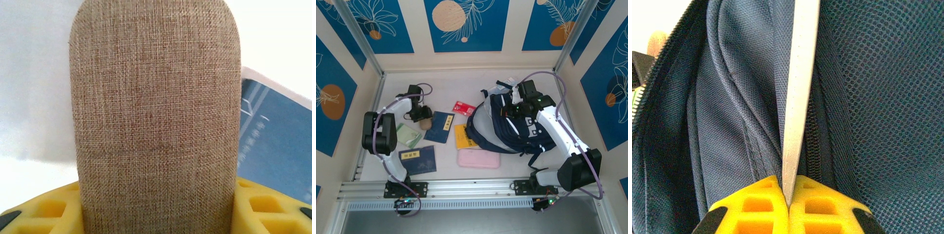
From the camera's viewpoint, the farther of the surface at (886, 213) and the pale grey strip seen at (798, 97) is the surface at (886, 213).
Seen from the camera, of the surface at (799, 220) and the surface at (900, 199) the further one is the surface at (900, 199).
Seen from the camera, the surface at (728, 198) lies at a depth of 6.8cm.
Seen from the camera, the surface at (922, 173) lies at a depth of 9.5cm.
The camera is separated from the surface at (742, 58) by 10.1cm.
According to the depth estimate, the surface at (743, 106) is 9.5cm from the camera.
